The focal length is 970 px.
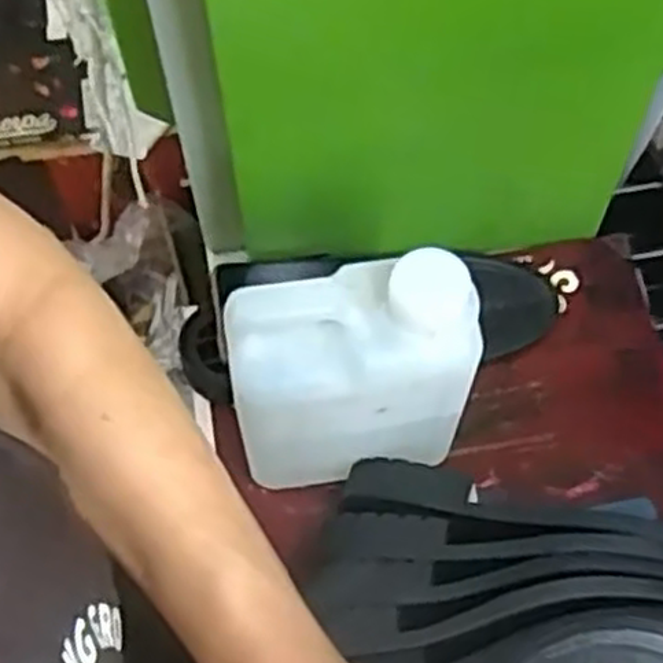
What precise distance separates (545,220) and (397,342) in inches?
10.82

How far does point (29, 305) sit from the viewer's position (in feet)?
1.164

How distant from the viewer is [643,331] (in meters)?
0.672

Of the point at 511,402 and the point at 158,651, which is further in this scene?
the point at 511,402

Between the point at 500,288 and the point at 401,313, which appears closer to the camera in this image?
the point at 401,313

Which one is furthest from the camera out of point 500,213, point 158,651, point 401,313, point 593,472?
point 500,213

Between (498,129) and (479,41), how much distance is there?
2.83 inches

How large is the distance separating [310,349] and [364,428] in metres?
0.076

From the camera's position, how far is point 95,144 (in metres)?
1.222

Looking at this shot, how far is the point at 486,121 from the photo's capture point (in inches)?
25.43

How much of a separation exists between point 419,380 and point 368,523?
10.0 cm

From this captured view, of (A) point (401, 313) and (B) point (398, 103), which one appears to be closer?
(A) point (401, 313)

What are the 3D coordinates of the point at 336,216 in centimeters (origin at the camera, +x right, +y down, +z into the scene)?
(0.5, -8.6, 73.6)

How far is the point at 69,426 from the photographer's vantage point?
13.78 inches

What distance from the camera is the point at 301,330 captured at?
18.83 inches

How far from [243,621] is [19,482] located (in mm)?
103

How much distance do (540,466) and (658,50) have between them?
0.880 ft

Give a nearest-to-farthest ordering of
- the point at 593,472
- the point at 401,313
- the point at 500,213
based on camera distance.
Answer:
the point at 401,313 → the point at 593,472 → the point at 500,213

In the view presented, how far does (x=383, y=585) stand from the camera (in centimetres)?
52.5

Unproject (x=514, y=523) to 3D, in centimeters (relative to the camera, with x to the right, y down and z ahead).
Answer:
(10.2, 10.8, 53.4)

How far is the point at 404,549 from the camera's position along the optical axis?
1.754 feet

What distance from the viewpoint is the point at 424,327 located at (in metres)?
0.479

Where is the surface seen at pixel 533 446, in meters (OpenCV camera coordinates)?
(0.135, 0.078, 0.641)
